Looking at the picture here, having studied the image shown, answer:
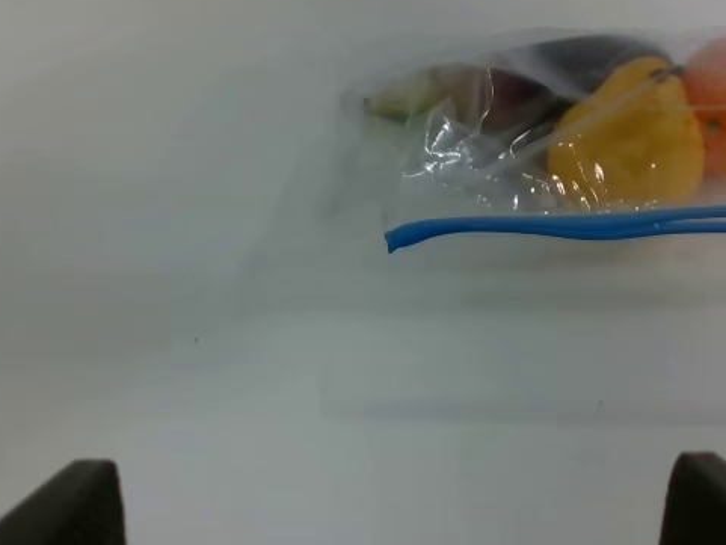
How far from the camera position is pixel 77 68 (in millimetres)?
466

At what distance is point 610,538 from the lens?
0.34 meters

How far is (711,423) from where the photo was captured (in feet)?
1.24

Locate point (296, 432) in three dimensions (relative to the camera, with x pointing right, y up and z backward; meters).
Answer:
(-0.026, -0.062, -0.352)

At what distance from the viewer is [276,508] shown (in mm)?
331

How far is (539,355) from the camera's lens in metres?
0.39

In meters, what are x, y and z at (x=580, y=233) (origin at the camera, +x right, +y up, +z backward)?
(0.101, 0.018, -0.428)

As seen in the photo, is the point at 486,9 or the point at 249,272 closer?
the point at 249,272

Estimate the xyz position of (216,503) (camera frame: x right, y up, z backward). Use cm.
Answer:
(-5.3, -8.3, -33.0)

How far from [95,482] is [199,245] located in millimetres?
299

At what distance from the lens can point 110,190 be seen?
0.42 metres

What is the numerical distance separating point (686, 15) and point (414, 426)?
0.34 meters

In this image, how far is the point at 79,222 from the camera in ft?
1.33

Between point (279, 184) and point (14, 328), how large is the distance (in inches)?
5.33

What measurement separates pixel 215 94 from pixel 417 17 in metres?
0.13

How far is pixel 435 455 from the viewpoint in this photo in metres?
0.35

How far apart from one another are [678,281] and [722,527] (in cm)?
34.0

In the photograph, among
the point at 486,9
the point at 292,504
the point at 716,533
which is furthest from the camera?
the point at 486,9

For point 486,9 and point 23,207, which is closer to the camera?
point 23,207

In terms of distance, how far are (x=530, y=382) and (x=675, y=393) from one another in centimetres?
6.2

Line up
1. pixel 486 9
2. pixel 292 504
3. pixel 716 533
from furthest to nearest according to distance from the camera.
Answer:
pixel 486 9, pixel 292 504, pixel 716 533

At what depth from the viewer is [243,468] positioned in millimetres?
340

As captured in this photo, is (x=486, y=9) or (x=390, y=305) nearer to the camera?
(x=390, y=305)
